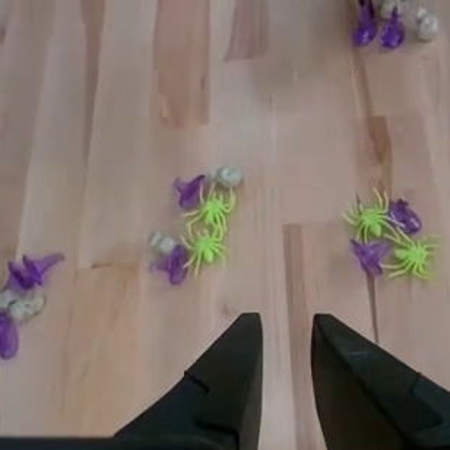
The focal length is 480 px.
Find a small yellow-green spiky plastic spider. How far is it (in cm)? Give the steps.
Location: (368, 218)
Opposite edges: (355, 229), (388, 208)
Span in pixels = √((388 - 355)² + (229 - 208)²) = 39 px
True span ≈ 2.2 cm
Distance = focal length · true span / span in pixels = 480 · 2.2 / 39 = 27.1 cm
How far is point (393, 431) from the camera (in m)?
0.063
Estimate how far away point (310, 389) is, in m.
0.239
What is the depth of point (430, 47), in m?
0.294
